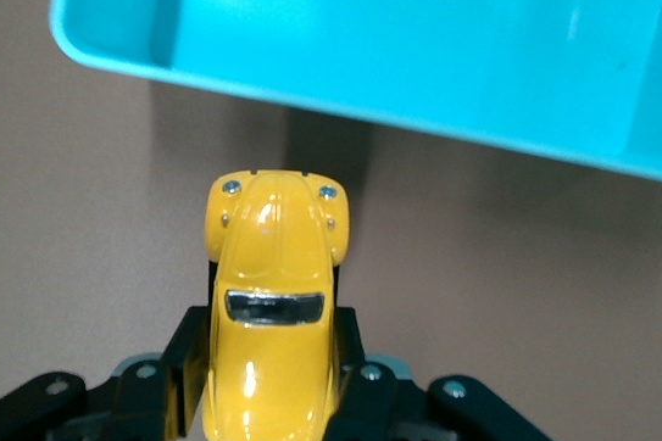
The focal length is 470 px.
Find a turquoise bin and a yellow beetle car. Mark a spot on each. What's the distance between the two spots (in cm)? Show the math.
Turquoise bin: pixel (502, 7), depth ≈ 28.1 cm
Yellow beetle car: pixel (278, 224), depth ≈ 14.3 cm
Offset in the image plane ≈ 16.9 cm
Depth offset = 28.1 - 14.3 = 13.8 cm
Total distance = √(offset in the image plane² + depth offset²) = √(16.9² + 13.8²) = 21.8 cm
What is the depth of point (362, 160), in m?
0.281
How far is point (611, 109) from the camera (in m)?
0.296
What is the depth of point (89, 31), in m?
0.181
